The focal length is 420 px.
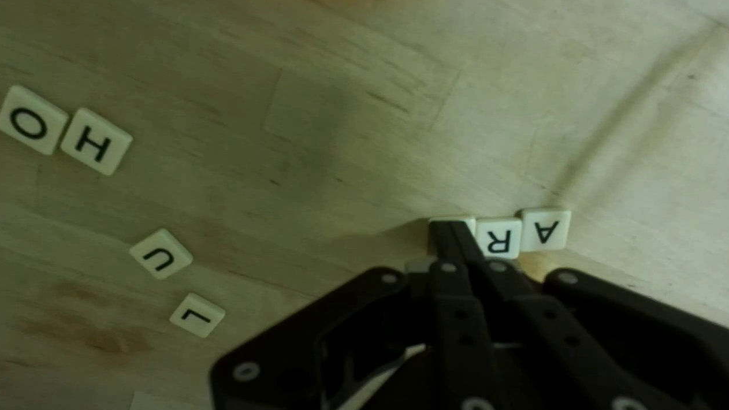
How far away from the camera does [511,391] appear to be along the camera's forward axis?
8.1 centimetres

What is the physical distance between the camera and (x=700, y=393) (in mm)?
91

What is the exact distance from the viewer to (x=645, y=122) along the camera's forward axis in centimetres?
15.3

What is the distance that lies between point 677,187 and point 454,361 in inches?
5.55

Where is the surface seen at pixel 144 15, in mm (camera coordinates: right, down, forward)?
(-70, -60, 136)

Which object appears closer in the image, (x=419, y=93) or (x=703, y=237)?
(x=419, y=93)

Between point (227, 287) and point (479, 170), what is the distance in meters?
0.119

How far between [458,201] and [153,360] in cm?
16.9

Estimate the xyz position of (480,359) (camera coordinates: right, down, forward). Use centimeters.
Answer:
(2.2, 3.0, 8.1)

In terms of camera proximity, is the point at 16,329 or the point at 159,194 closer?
the point at 159,194

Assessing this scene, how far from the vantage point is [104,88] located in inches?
5.79

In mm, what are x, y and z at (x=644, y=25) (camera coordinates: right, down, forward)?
(91, -58, 137)

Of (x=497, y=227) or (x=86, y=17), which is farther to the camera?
(x=497, y=227)

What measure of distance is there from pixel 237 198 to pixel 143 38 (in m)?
0.063

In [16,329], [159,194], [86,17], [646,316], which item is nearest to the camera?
[646,316]

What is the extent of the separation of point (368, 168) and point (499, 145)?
49mm

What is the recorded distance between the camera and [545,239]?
175mm

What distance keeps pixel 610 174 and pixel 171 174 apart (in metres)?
0.169

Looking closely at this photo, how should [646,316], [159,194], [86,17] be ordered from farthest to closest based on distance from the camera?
[159,194] → [86,17] → [646,316]

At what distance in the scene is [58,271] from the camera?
0.185m

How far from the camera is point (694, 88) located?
147 millimetres

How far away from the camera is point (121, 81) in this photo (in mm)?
146

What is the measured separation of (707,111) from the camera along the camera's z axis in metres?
0.151
